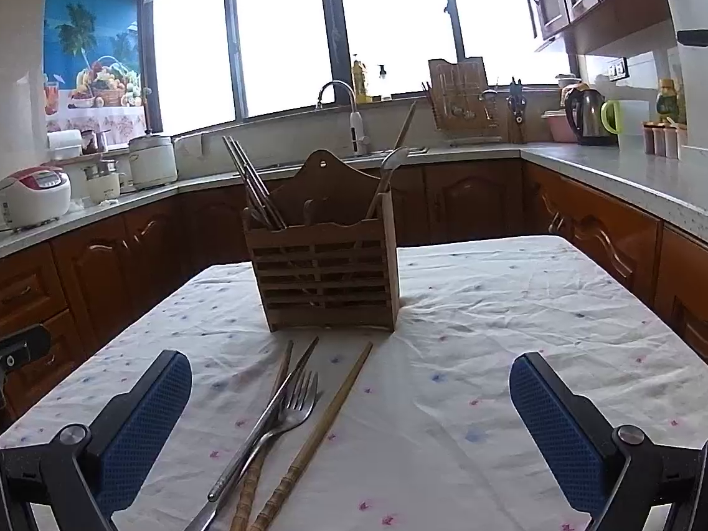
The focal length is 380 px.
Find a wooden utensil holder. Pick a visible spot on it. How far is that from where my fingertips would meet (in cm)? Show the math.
Where the fingertips would meet: at (351, 346), depth ≈ 12.9 cm
Wooden utensil holder: at (331, 273), depth ≈ 38.1 cm
Forward = object depth - fingertip depth = 38.1 - 12.9 = 25.2 cm
Right of the fingertips ≈ -1.7 cm
Down from the fingertips ≈ -0.5 cm
Straight-line distance = sqrt(forward^2 + right^2 + down^2) = sqrt(25.2^2 + (-1.7)^2 + (-0.5)^2) = 25.3 cm
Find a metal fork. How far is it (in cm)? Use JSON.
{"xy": [283, 425], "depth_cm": 25.9}
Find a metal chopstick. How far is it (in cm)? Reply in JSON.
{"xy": [300, 366], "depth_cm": 33.4}
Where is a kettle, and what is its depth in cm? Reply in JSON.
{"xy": [586, 117], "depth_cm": 121.9}
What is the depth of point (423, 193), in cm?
136.1
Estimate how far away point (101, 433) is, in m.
0.07
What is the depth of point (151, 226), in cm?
142.0
